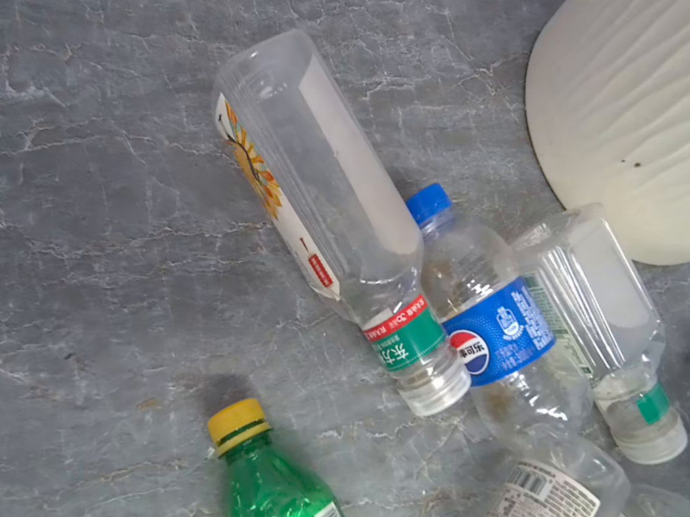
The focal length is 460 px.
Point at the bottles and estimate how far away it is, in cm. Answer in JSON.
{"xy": [320, 183], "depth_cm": 23.4}
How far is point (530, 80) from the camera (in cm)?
34.9
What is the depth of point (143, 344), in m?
0.259
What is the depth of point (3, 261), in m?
0.248
